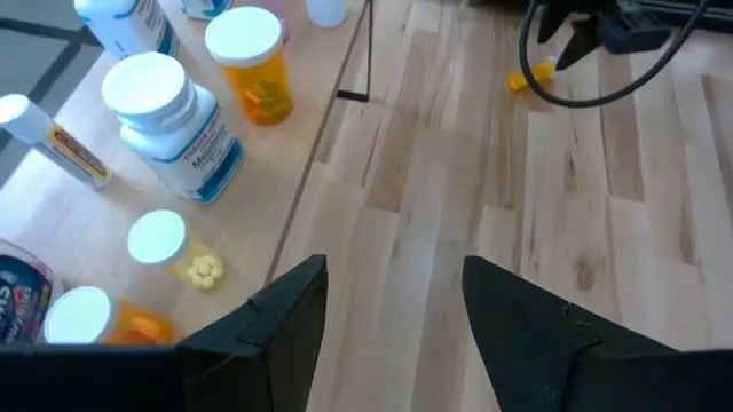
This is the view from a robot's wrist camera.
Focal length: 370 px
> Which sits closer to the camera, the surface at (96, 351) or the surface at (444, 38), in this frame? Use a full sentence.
Comparing the surface at (96, 351) and the surface at (444, 38), the smaller distance from the camera belongs to the surface at (96, 351).
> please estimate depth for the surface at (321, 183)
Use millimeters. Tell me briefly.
The depth at the surface at (321, 183) is 420 millimeters.
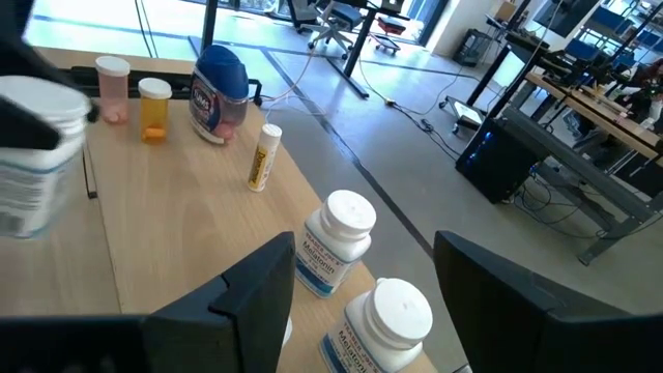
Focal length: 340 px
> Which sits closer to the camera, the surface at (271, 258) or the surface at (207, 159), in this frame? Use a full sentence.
Comparing the surface at (271, 258) and the surface at (207, 159), the smaller distance from the camera belongs to the surface at (271, 258).
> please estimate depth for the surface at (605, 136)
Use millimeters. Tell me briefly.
The depth at the surface at (605, 136) is 2479 millimeters.
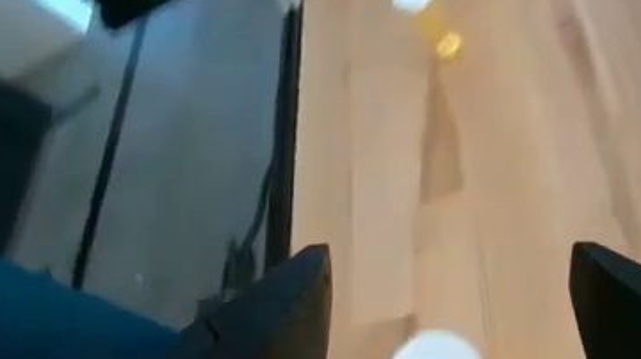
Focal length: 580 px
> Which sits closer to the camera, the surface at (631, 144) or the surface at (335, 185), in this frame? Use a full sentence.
Comparing the surface at (631, 144) and the surface at (335, 185), the smaller distance from the camera belongs to the surface at (631, 144).
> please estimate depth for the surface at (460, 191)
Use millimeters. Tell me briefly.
The depth at the surface at (460, 191) is 348 millimeters.
